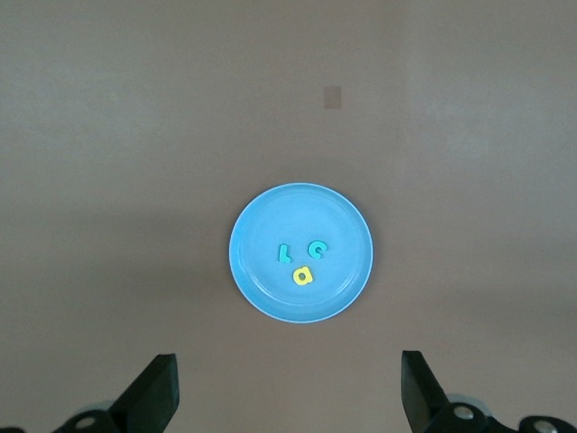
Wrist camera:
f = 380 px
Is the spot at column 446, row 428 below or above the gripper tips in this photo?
below
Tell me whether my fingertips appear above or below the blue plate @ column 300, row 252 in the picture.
below
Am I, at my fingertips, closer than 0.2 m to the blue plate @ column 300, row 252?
no
